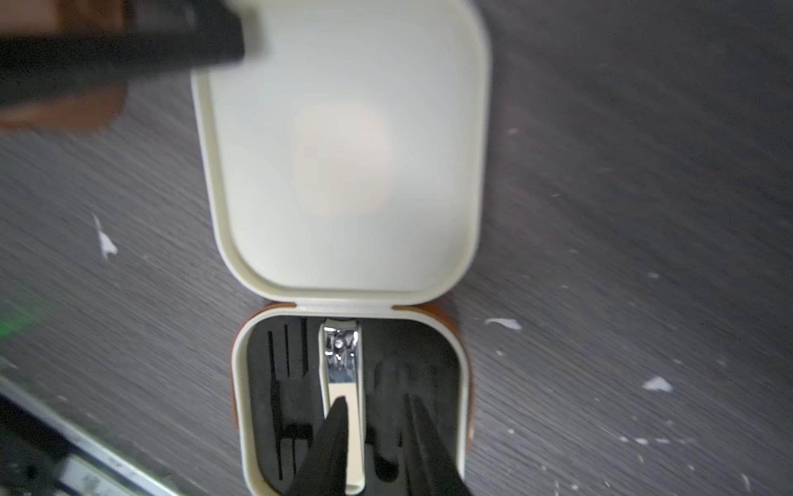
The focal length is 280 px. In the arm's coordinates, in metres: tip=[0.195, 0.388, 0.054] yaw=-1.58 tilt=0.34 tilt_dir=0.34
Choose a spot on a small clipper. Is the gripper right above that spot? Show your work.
Small clipper: at (340, 333)
Where the gripper would land: (396, 360)
Gap right in the image ≈ -0.026 m
Gap up in the image ≈ 0.012 m
Image right, in the arm's axes = (cos(yaw), sin(yaw)) = (cos(-1.58), sin(-1.58)) = (-0.009, -1.000)
Image up, in the arm's axes = (-sin(yaw), cos(yaw)) = (1.000, -0.009)
Move = gap right * image right + gap up * image up = -0.026 * (-0.009, -1.000) + 0.012 * (1.000, -0.009) = (0.012, 0.026) m
New position = tip + move = (0.195, 0.388) + (0.012, 0.026) = (0.207, 0.414) m
Distance to move = sqrt(0.012^2 + 0.026^2) = 0.029 m
Lined up (within 0.02 m)? 0.029 >= 0.02, so no
